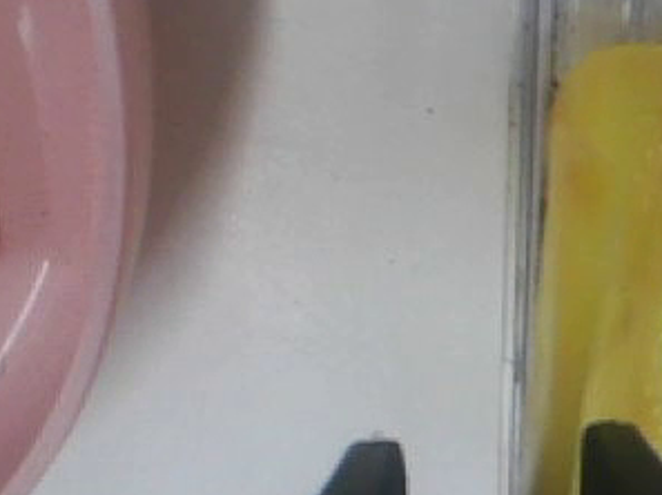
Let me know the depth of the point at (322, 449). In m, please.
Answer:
0.206
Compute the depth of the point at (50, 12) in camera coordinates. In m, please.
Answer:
0.168
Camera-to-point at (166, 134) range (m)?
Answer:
0.180
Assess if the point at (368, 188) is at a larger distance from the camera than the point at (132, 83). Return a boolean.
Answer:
true
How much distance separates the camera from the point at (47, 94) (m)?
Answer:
0.172
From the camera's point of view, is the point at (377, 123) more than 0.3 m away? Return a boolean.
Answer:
false
